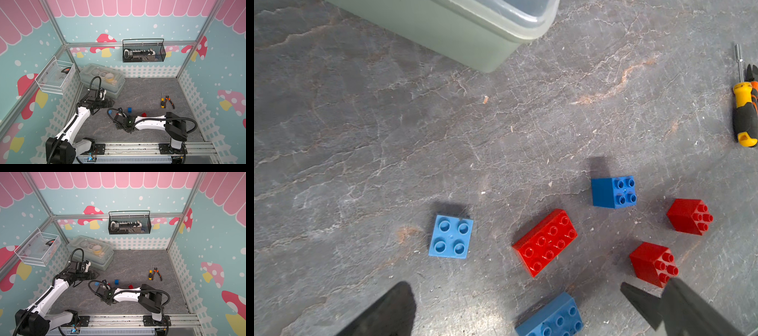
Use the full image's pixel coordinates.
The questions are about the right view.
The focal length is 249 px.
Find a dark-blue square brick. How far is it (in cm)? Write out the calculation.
Location: (614, 191)
Edges: (592, 194), (635, 191)
Apparent size = √((635 - 592)² + (194 - 191)²) = 43 px
Actual size ≈ 4.9 cm
Depth = focal length · actual size / apparent size = 249 · 4.9 / 43 = 28.4 cm
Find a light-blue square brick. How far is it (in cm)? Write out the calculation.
Location: (452, 237)
Edges: (432, 234), (470, 240)
Apparent size = √((470 - 432)² + (240 - 234)²) = 38 px
Actual size ≈ 3.2 cm
Depth = focal length · actual size / apparent size = 249 · 3.2 / 38 = 21.0 cm
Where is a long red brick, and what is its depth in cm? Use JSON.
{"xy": [546, 242], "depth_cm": 25.4}
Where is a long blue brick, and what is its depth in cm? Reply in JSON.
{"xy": [549, 329], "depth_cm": 24.5}
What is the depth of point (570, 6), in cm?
32.1
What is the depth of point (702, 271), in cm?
38.0
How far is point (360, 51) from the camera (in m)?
0.217
